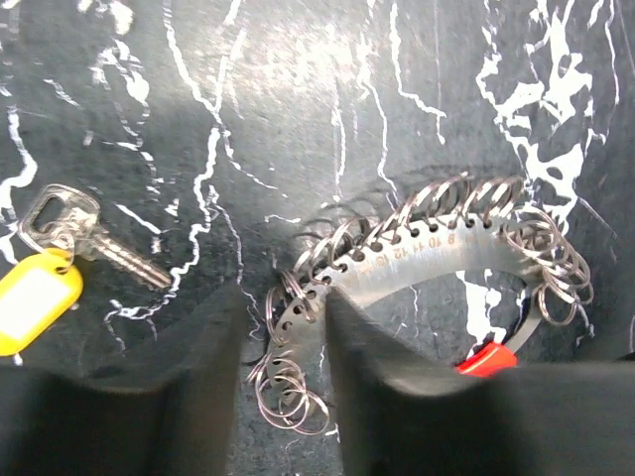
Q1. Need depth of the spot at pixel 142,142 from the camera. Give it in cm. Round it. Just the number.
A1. 14

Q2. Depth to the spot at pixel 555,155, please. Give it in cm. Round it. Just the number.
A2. 19

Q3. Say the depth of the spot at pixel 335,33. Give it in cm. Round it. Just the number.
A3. 15

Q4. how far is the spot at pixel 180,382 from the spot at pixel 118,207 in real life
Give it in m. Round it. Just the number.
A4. 0.10

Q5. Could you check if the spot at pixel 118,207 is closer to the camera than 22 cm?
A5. Yes

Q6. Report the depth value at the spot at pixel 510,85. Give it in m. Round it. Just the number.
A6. 0.17

